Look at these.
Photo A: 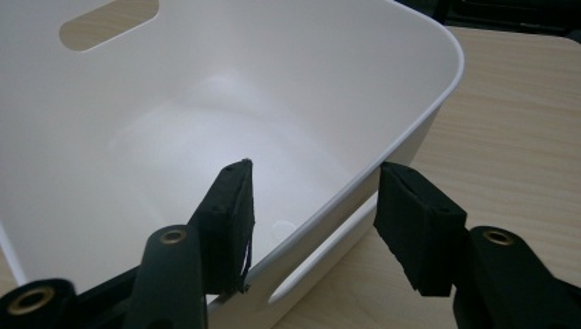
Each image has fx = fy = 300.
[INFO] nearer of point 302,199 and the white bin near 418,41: The white bin near 418,41.
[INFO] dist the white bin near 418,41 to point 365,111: 6 cm.
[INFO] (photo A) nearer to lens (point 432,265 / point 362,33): Point 432,265.
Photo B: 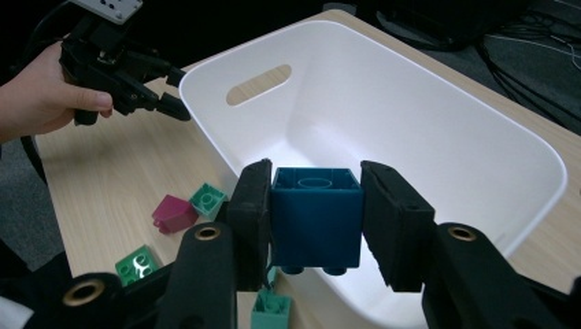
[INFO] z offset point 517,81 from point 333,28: 114 cm.
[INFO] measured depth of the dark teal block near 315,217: 9 cm.
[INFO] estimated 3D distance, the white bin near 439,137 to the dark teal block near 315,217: 22 cm.
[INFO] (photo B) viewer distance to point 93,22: 28 cm.
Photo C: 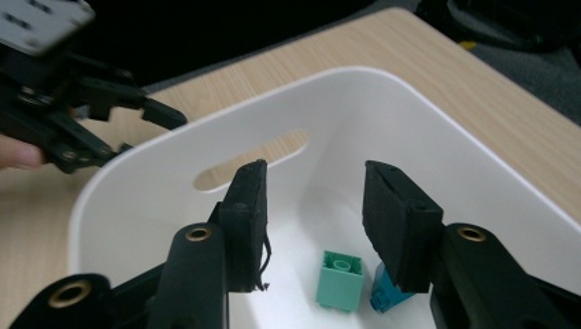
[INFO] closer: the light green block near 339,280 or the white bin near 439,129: The white bin.
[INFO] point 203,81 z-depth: 41 cm.
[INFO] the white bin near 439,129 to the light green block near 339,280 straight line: 13 cm.
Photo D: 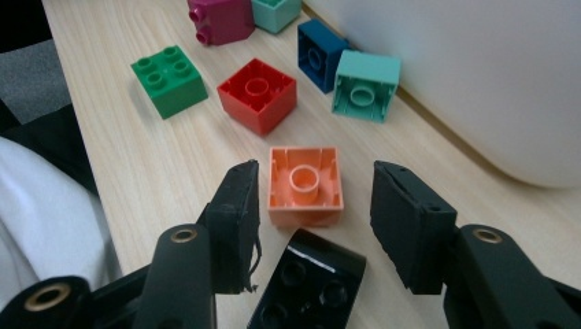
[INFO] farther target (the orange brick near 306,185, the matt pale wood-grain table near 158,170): The matt pale wood-grain table.
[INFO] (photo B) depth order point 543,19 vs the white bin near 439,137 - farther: Point 543,19.
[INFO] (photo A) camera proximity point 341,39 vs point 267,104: Point 341,39.
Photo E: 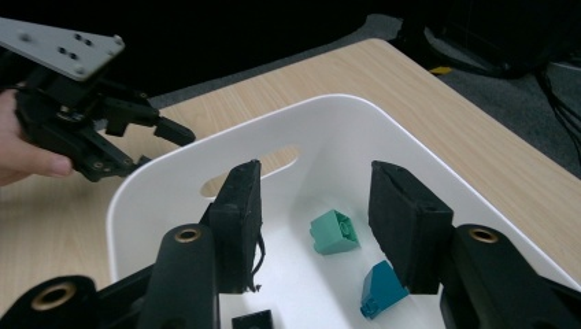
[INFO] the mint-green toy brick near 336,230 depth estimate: 27 cm.
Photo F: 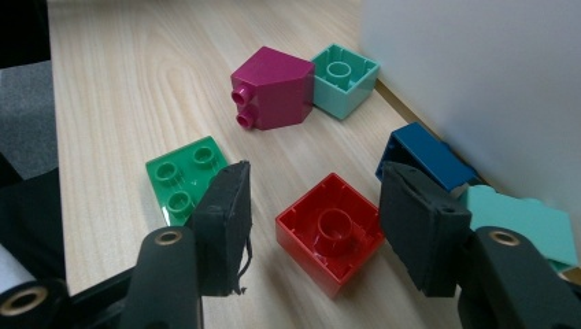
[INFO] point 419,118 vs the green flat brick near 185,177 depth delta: 3 cm.
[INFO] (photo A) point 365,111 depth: 23 cm.
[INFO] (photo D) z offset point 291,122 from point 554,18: 8 cm.
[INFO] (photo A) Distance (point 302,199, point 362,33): 13 cm.
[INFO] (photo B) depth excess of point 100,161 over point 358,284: 11 cm.
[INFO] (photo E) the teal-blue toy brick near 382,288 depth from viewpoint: 24 cm.
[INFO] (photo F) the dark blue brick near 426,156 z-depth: 11 cm.
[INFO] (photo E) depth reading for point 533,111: 131 cm.
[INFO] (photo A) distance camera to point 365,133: 24 cm.
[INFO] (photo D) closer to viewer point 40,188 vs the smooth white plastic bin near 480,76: The smooth white plastic bin near 480,76.
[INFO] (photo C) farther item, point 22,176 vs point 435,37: Point 435,37.
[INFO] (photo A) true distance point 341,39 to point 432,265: 19 cm.
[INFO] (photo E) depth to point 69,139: 23 cm.
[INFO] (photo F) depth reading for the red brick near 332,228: 11 cm.
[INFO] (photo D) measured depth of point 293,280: 11 cm.
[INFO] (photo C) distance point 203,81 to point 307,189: 24 cm.
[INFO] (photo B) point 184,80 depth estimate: 25 cm.
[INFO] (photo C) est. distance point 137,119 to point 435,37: 42 cm.
